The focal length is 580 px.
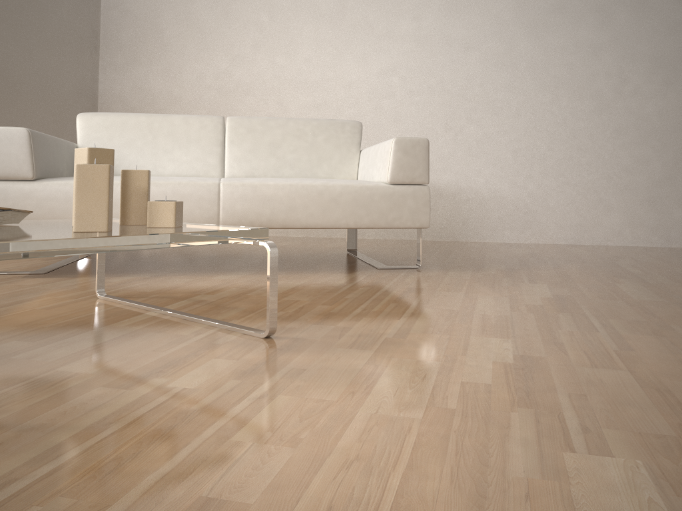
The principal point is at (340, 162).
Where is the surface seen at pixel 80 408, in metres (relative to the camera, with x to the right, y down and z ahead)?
(-0.40, 0.38, 0.89)

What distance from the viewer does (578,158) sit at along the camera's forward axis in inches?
157

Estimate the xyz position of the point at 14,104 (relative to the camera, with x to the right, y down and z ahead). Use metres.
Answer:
(-2.33, -0.42, 4.16)

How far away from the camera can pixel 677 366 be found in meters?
1.14

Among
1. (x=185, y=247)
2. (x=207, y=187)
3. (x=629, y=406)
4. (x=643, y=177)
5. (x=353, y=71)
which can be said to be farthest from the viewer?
(x=353, y=71)

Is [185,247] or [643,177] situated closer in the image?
[185,247]

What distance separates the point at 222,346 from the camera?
126 centimetres

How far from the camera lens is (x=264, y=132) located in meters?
3.03

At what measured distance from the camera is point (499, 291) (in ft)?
6.61

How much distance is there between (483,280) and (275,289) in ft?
3.86

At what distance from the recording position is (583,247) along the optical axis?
378 centimetres

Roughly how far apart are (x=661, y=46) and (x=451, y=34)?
1.39 m

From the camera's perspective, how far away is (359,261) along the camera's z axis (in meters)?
2.86

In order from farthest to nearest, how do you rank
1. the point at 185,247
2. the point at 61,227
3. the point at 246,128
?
1. the point at 185,247
2. the point at 246,128
3. the point at 61,227

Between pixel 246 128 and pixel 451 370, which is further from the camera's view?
pixel 246 128

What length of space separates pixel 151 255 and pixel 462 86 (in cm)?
244

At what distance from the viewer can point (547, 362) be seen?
116cm

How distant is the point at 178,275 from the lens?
2.35m

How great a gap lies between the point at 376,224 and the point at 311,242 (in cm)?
160

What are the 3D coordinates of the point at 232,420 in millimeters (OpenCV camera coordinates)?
(-157, 376, 846)

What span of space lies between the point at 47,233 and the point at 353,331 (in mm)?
712

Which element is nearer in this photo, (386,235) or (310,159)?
(310,159)

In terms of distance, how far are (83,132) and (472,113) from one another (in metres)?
2.59
